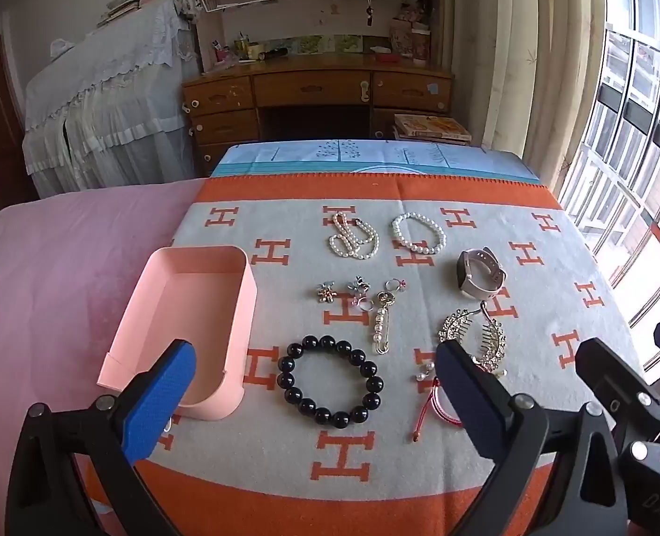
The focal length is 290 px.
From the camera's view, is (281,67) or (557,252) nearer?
(557,252)

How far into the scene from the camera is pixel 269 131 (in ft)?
3.960

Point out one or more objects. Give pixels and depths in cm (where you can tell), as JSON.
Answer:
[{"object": "blanket", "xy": [419, 452], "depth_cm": 19.7}, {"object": "black bead bracelet", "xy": [330, 377]}]

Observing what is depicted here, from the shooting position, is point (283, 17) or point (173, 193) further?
point (283, 17)

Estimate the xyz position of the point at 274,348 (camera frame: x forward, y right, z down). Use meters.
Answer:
(0.268, -0.053, 0.078)

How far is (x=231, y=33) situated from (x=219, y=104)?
0.631 meters

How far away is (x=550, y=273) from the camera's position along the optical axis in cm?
31.0

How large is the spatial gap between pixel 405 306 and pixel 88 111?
1724mm

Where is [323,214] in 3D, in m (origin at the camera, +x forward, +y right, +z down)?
(0.398, -0.008, -0.075)

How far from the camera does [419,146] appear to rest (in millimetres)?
545

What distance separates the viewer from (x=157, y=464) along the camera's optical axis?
0.182 metres

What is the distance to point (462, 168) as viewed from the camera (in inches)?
19.08

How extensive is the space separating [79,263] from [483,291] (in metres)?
0.840

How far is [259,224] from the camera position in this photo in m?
0.388

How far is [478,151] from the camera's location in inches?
21.17

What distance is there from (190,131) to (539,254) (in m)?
1.432

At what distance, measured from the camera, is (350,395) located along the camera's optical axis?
0.236m
